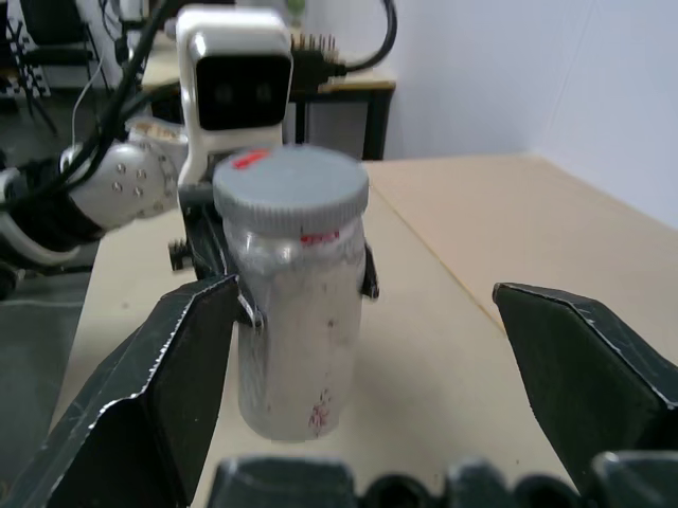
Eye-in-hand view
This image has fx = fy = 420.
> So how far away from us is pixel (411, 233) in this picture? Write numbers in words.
fifty-five centimetres
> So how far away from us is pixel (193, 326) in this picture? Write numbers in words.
seven centimetres
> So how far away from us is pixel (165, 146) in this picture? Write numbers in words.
twenty-six centimetres
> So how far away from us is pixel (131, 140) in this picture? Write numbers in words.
twenty-five centimetres
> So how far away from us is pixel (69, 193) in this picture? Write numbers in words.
twenty-five centimetres
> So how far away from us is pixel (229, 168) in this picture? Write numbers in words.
seventeen centimetres
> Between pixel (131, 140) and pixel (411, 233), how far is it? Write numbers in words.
thirty-eight centimetres
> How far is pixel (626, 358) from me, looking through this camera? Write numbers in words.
six centimetres
